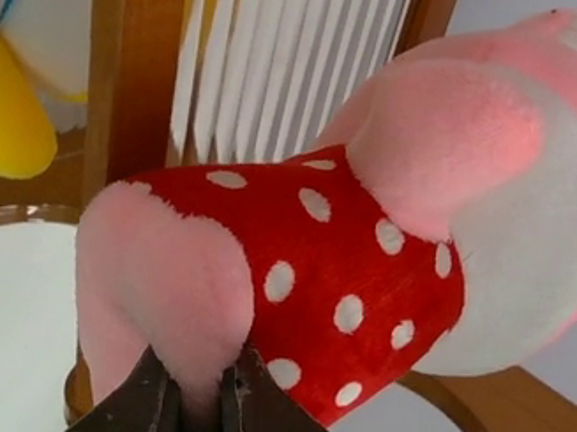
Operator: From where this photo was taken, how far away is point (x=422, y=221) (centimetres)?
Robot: 15.9 centimetres
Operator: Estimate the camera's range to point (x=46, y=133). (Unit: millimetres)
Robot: 215 millimetres
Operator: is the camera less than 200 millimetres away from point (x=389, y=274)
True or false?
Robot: true
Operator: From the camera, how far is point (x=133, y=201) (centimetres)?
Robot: 13.5 centimetres
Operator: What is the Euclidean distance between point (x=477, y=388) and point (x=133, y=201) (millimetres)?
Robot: 172 millimetres
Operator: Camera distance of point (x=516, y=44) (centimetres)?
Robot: 17.0 centimetres
